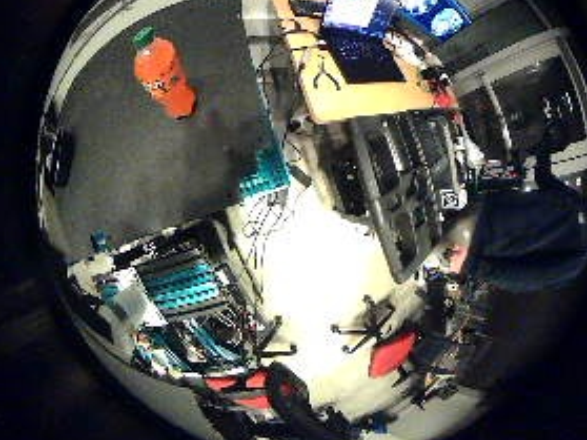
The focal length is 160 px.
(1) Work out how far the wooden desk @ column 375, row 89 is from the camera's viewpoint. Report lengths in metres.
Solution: 0.375
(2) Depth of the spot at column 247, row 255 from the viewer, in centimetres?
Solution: 117.7
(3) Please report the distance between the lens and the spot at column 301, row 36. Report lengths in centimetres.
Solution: 28.8
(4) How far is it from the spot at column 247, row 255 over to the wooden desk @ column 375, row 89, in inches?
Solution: 48.5
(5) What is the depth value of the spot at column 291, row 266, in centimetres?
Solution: 132.5
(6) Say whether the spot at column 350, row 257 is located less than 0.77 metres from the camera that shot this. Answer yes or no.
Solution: no
